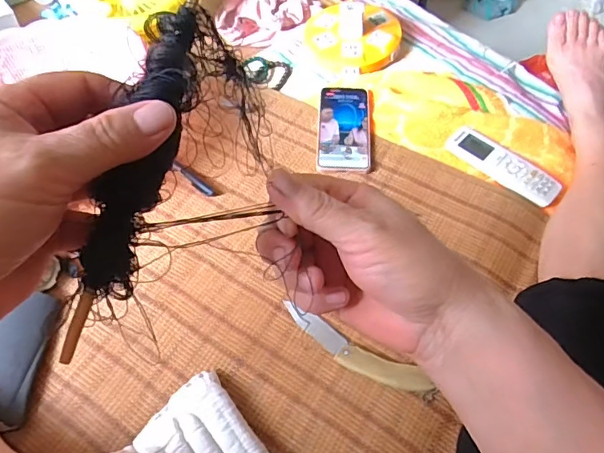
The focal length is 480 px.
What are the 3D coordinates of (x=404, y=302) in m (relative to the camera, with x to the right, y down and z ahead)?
(0.050, 0.037, 0.232)

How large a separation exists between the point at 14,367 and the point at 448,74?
732 mm

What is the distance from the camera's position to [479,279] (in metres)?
0.24

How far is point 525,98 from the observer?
78.6 cm

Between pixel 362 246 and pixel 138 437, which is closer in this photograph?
pixel 362 246

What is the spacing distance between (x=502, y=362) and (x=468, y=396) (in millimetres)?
28

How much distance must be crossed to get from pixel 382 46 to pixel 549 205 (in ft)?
1.17

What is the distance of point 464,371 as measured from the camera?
244 mm

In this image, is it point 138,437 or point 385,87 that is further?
point 385,87

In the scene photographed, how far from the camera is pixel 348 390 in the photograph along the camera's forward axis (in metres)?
0.53

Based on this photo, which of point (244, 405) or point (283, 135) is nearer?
point (244, 405)

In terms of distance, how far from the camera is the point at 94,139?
180 millimetres

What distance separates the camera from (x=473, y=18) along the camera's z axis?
5.749 feet

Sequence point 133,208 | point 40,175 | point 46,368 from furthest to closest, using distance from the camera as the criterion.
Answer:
point 133,208, point 46,368, point 40,175

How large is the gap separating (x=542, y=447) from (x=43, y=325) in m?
0.53

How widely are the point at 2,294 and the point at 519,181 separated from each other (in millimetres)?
632

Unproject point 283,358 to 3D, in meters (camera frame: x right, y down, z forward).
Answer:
(-0.022, 0.151, 0.549)

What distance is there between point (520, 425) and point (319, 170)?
48.9 centimetres

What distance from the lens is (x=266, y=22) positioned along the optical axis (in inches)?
36.36

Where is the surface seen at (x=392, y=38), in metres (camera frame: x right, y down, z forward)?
(0.150, -0.311, 0.792)

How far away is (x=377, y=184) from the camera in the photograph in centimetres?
67.4

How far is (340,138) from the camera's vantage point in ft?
2.31

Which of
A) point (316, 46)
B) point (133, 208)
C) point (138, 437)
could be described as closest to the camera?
point (138, 437)
